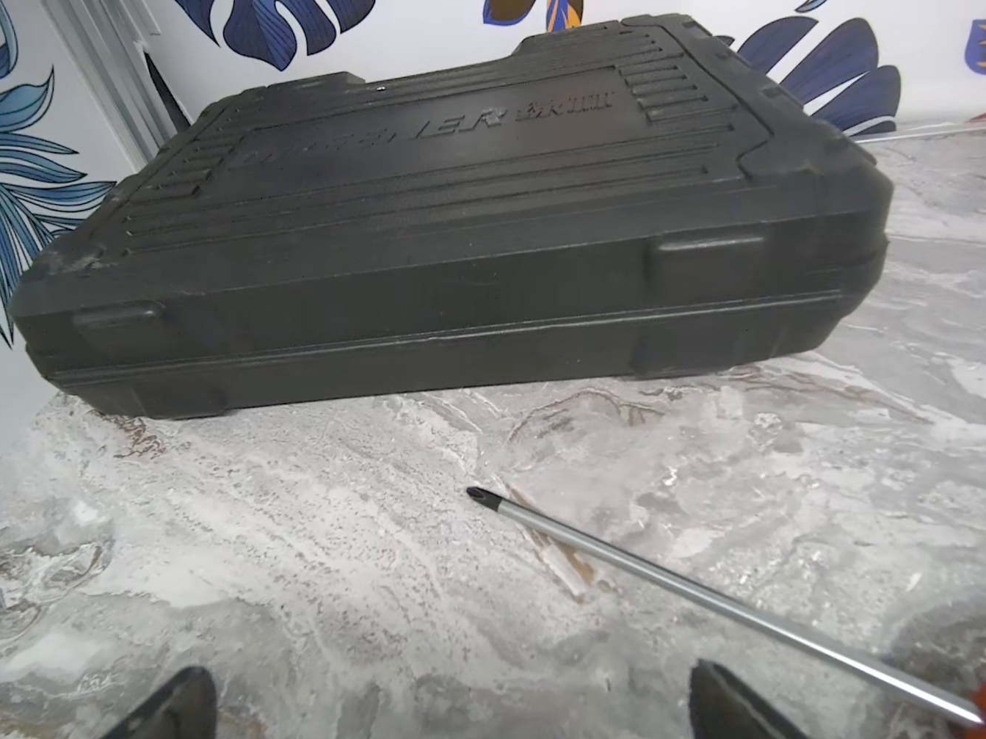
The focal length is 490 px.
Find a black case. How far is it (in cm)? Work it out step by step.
Location: (590, 206)
Endpoints: (33, 265), (877, 171)
Size in pixels = √((877 - 33)² + (265 - 171)²) = 849 px
True size ≈ 34.1 cm
Distance from the camera = focal length × true size / size in pixels = 490 × 34.1 / 849 = 19.7 cm
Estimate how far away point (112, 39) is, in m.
0.380
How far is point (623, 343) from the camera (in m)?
0.199
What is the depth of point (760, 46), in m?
0.341
